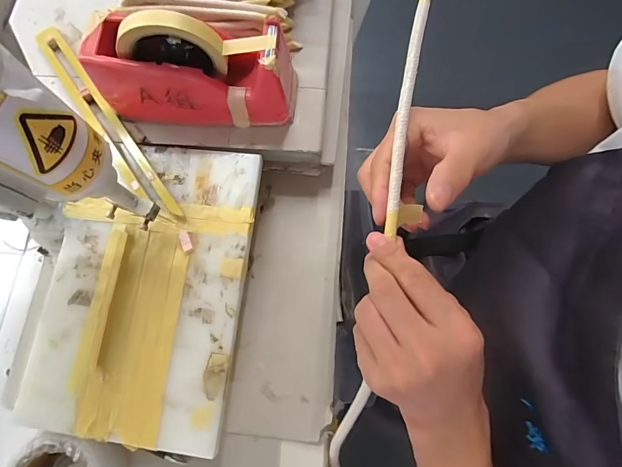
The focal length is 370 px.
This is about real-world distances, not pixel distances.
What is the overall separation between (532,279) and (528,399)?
87 millimetres

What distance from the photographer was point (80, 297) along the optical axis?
0.370 meters

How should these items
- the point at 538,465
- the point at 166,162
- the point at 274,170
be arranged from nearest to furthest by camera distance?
the point at 538,465 < the point at 166,162 < the point at 274,170

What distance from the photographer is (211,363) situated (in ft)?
1.176

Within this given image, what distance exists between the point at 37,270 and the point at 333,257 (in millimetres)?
359

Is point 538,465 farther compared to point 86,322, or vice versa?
point 86,322

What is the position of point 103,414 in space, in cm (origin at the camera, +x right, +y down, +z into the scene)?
(-19.4, 16.8, 34.4)

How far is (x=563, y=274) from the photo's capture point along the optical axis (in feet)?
0.914

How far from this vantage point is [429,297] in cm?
24.1

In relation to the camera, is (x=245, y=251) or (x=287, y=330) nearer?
(x=245, y=251)

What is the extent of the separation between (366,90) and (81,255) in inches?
42.67

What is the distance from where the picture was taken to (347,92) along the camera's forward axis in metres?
0.490

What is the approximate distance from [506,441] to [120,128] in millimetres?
482

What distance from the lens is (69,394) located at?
346 millimetres

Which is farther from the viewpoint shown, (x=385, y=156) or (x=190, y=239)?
(x=190, y=239)

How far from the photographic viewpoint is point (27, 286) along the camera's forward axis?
1.423 feet

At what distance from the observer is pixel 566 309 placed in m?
0.260

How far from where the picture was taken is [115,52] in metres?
0.331

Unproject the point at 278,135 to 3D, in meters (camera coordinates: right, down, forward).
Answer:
(-0.037, -0.110, 0.411)

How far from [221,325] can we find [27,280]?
26.7 centimetres

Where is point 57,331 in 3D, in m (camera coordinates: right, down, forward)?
(-0.253, 0.098, 0.361)

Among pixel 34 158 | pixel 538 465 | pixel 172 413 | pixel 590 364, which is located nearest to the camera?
pixel 34 158

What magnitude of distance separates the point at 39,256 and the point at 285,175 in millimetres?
319
